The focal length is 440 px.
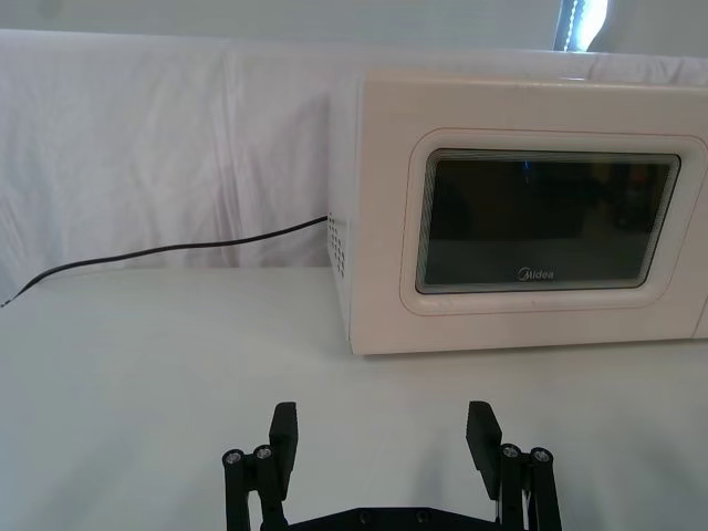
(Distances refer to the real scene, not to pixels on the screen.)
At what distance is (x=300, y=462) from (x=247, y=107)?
48.4cm

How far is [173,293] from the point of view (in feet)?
1.768

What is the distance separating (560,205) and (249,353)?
31.3 centimetres

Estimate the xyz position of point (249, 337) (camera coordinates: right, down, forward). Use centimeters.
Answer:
(-11.1, 7.4, 45.1)

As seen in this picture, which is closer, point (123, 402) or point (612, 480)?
point (612, 480)

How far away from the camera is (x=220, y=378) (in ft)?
1.276

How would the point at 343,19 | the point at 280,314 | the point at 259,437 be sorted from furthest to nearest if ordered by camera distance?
the point at 343,19 > the point at 280,314 > the point at 259,437

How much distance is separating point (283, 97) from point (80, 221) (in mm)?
345

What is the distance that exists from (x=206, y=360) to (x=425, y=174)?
26.4cm

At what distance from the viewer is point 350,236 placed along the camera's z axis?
14.18 inches

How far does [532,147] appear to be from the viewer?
34.0cm

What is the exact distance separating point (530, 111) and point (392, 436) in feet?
0.870

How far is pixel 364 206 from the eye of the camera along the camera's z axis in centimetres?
33.8

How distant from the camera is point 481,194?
0.355 m

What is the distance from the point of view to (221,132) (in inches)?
24.23

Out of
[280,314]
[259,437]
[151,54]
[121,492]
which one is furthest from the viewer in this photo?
[151,54]

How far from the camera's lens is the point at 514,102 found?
1.057 feet

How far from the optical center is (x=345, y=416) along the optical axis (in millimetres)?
347

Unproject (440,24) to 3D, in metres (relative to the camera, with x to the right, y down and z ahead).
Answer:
(0.154, -0.448, 0.809)

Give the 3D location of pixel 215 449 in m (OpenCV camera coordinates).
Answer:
(-0.103, 0.133, 0.316)

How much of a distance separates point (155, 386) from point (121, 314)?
0.492ft

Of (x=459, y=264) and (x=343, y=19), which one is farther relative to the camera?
(x=343, y=19)

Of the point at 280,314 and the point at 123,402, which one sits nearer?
the point at 123,402
